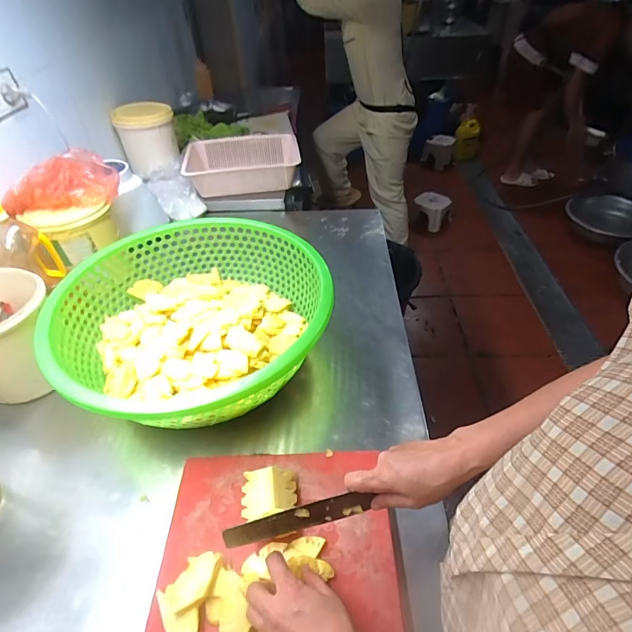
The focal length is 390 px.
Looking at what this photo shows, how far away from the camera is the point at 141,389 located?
0.615 meters

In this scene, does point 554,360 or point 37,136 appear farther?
point 554,360

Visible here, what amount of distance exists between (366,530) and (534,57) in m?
2.656

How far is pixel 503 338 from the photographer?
182.0cm

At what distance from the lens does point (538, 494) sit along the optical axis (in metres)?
0.249

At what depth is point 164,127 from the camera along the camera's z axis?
1.144 metres

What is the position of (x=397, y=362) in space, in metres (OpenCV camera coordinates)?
(0.157, 0.089, 0.742)

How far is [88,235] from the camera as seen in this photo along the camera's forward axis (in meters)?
0.813

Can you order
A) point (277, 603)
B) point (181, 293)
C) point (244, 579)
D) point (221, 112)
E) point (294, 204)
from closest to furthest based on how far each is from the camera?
point (277, 603) < point (244, 579) < point (181, 293) < point (221, 112) < point (294, 204)

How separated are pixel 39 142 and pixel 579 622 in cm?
169.9

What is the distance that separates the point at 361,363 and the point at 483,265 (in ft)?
5.498

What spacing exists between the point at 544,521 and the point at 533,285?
2055mm

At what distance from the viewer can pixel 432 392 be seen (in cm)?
165.2

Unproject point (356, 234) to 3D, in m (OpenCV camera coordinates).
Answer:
(0.107, -0.217, 1.026)

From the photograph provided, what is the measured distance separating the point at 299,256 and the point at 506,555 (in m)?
0.601

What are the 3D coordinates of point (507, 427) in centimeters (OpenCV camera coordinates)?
(20.0, 11.7, 40.1)

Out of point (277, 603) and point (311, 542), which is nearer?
point (277, 603)

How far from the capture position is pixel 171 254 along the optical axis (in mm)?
822

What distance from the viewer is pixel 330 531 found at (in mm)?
514

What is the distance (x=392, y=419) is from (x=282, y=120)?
4.305 ft

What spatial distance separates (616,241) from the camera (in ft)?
6.593

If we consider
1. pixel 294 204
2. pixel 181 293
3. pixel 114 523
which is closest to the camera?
pixel 114 523

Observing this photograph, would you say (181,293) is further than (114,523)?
Yes
